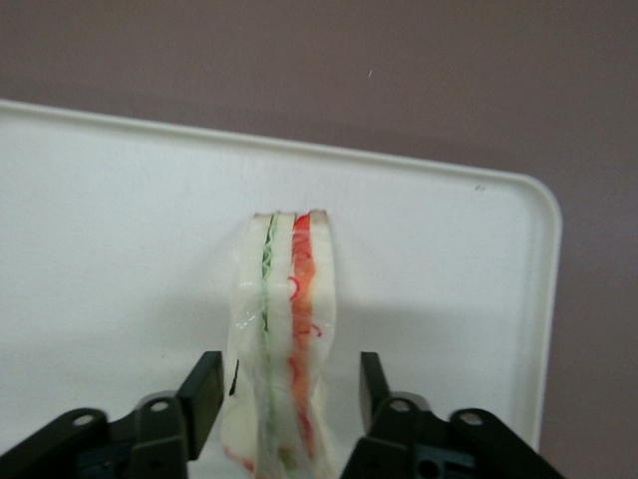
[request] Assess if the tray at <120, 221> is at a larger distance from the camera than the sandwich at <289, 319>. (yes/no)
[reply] yes
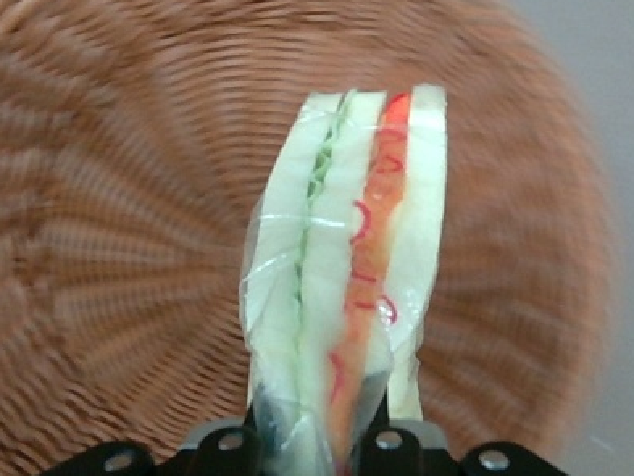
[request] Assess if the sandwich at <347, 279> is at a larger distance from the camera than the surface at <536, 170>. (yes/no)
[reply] no
